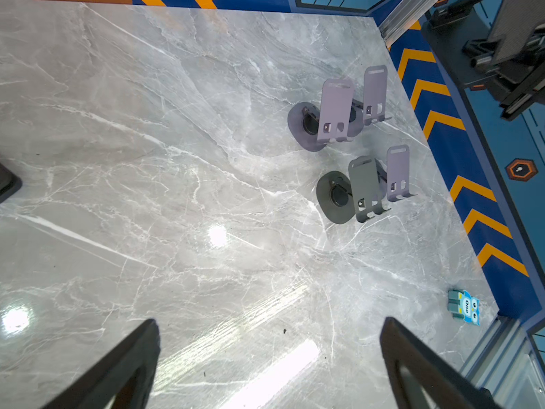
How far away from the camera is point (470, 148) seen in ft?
1.730

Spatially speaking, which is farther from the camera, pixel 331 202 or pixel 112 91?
pixel 331 202

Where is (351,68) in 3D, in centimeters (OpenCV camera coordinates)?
(16.4, -26.4, 47.2)

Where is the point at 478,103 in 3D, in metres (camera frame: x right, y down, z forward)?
(0.449, -0.206, 0.495)

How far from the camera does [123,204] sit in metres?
0.255

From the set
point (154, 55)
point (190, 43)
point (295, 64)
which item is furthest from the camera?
point (295, 64)

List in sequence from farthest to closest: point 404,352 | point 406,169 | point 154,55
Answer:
point 406,169
point 154,55
point 404,352

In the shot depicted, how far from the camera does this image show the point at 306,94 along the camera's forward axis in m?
0.404

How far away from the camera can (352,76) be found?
0.468 m

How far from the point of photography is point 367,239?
0.394 metres

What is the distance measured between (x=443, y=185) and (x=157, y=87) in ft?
1.956

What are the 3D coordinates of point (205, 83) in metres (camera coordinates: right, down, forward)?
(-0.096, -0.163, 0.327)

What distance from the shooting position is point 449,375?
0.222 ft

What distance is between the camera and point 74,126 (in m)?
0.250

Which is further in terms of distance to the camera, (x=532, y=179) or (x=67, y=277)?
(x=532, y=179)

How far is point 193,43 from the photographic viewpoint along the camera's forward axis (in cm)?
33.2

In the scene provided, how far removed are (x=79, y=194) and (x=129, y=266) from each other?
0.087 metres

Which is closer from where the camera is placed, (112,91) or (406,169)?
(112,91)

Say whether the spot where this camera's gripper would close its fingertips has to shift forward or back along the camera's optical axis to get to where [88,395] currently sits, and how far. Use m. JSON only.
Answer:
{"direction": "back", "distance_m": 0.037}

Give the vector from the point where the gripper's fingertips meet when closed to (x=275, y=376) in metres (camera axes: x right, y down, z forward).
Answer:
(0.004, 0.149, 0.189)

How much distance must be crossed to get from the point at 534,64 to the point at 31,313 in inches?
22.88

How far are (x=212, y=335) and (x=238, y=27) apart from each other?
0.427 m

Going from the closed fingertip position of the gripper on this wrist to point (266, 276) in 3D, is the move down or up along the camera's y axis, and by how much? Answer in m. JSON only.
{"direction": "down", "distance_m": 0.040}

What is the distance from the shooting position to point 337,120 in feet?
1.118

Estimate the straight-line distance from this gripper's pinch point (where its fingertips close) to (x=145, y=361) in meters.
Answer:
0.047

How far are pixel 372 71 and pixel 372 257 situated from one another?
11.24 inches

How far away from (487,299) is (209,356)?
0.596 metres
